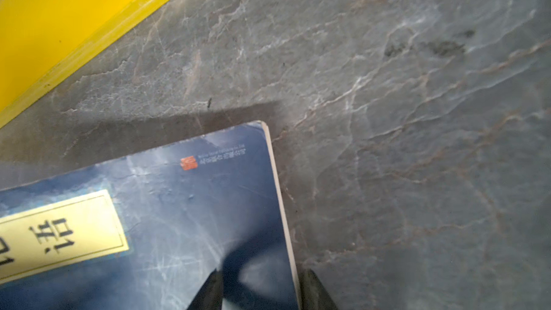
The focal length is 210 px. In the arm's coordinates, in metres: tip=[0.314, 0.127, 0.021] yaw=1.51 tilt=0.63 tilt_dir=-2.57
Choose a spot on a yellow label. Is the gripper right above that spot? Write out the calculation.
Yellow label: pixel (62, 233)
Going straight down, the gripper lands at: (258, 282)
Offset right in the picture ~ -0.089 m
Offset up in the picture ~ 0.020 m
Picture right, in the arm's axes = (cos(yaw), sin(yaw)) = (cos(1.51), sin(1.51)) = (0.061, 0.998)
Picture up, in the arm's axes = (-sin(yaw), cos(yaw)) = (-0.998, 0.061)
Move = offset right * picture right + offset up * picture up = -0.089 * (0.061, 0.998) + 0.020 * (-0.998, 0.061) = (-0.025, -0.088) m
Target = tip + move = (0.314, 0.127) + (-0.025, -0.088) = (0.289, 0.039) m
Length of the move = sqrt((-0.025)**2 + (-0.088)**2) = 0.091 m
Lined up (within 0.02 m)? 0.091 >= 0.02, so no
